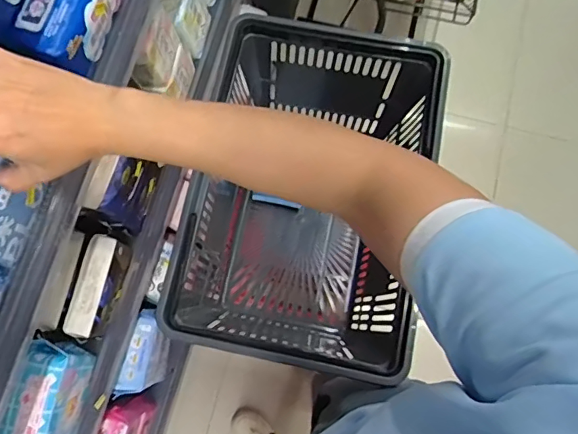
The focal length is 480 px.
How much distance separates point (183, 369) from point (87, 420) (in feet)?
1.246

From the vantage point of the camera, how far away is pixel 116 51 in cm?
53.3

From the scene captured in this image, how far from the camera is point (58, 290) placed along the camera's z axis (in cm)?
69.6

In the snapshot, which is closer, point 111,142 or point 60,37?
point 111,142

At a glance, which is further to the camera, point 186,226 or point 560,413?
point 186,226

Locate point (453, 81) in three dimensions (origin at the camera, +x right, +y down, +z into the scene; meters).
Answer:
(0.576, -0.475, 1.720)

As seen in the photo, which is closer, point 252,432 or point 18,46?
point 18,46

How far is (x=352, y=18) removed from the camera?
1339mm

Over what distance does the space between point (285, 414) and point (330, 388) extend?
494mm

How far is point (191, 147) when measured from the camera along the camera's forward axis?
1.120 feet

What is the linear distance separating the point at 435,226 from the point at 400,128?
0.525 metres

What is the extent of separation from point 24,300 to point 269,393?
2.676 feet

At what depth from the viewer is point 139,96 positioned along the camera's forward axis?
13.23 inches

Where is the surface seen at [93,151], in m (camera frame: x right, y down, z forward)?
(-0.143, -0.047, 0.341)

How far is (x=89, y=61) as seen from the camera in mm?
484

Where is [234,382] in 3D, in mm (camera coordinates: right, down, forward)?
(-135, 409, 1183)

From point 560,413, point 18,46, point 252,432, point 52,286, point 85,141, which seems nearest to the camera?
point 560,413

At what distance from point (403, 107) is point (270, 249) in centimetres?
33.2

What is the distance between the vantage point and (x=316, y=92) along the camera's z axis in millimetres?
818

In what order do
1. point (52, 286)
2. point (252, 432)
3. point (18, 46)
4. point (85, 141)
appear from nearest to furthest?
point (85, 141) < point (18, 46) < point (52, 286) < point (252, 432)

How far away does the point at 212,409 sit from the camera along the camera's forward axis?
118.3 centimetres

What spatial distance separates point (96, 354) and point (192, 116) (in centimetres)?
56.3

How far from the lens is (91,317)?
0.686 m
